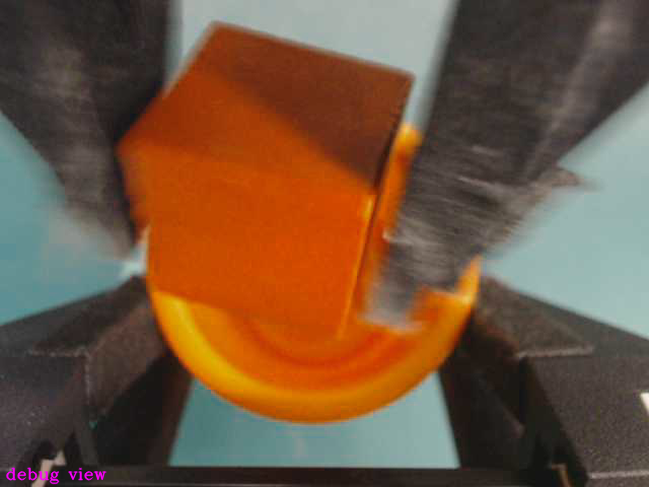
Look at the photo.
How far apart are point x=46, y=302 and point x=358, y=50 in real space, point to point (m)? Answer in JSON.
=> {"result_m": 0.120}
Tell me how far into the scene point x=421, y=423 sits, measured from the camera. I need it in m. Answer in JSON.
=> {"result_m": 0.191}
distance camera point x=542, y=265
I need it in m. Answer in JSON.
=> {"result_m": 0.194}
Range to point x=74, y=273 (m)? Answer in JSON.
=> {"result_m": 0.190}
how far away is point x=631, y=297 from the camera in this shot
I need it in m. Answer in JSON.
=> {"result_m": 0.195}
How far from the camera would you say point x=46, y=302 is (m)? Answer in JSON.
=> {"result_m": 0.190}
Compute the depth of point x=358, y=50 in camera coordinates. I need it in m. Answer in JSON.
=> {"result_m": 0.197}
